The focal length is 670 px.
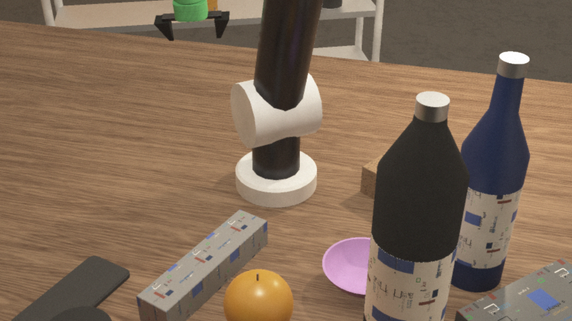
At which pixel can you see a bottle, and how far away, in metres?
(416,223), 0.621 metres

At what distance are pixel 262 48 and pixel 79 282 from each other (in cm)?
37.3

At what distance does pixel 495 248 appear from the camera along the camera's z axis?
791 mm

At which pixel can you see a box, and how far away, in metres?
(201,272), 0.800 metres

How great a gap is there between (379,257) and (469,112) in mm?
626

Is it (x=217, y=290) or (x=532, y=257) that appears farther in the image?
(x=532, y=257)

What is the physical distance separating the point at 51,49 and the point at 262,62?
771mm

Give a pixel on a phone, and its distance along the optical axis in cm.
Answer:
[73,292], 81.7 cm

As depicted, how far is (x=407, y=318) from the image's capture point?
2.259 ft

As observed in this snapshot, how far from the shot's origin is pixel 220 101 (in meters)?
1.250

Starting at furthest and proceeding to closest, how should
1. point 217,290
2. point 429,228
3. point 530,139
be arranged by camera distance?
point 530,139
point 217,290
point 429,228

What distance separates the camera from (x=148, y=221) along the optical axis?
94.9cm

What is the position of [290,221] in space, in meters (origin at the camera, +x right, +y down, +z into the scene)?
(0.006, 0.087, 0.949)

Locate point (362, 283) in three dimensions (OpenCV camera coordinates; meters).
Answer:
(0.096, 0.155, 0.837)

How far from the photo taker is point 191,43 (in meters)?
1.480

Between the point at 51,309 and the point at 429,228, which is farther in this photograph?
the point at 51,309

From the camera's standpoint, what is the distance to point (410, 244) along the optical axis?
636mm

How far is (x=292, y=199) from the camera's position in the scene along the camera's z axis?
96.7 cm

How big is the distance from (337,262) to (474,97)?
0.561 m

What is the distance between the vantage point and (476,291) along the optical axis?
0.828m
